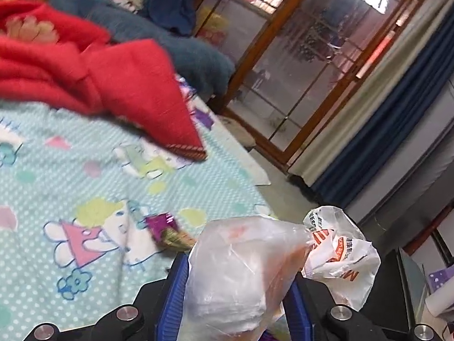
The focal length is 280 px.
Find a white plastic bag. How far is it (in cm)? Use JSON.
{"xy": [244, 262], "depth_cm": 9.3}
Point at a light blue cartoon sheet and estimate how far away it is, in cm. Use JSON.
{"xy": [4, 214], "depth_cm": 17.2}
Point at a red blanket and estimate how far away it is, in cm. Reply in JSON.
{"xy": [83, 75], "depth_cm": 30.4}
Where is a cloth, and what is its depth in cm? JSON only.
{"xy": [347, 123], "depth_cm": 185.1}
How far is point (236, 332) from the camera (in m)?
0.087
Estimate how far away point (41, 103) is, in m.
0.277
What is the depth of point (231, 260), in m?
0.095
